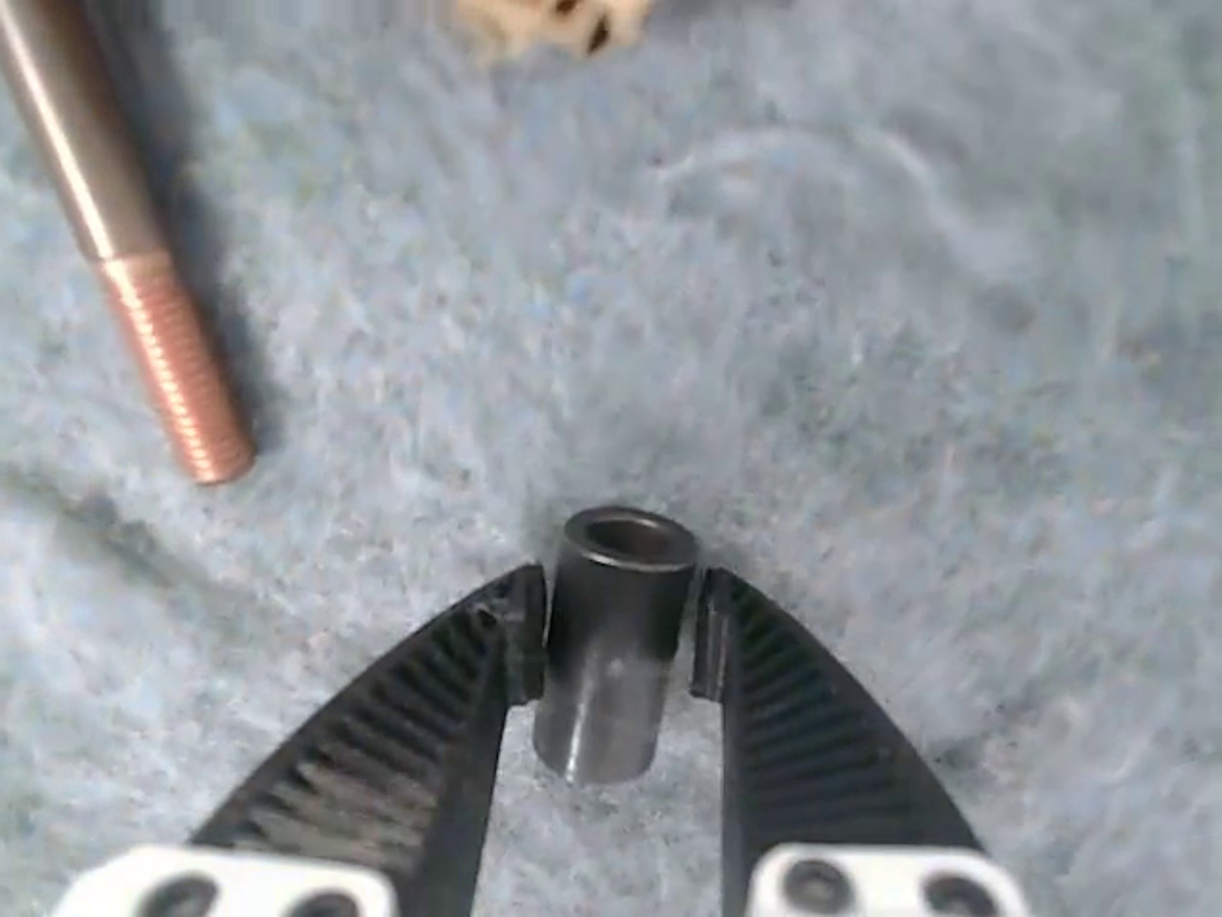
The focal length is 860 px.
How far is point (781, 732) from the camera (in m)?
0.095
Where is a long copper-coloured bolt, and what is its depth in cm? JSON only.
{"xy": [121, 251], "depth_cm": 10.2}
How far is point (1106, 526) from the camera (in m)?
0.127
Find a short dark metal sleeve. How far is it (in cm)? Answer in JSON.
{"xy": [615, 677], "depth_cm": 11.4}
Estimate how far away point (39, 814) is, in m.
0.135
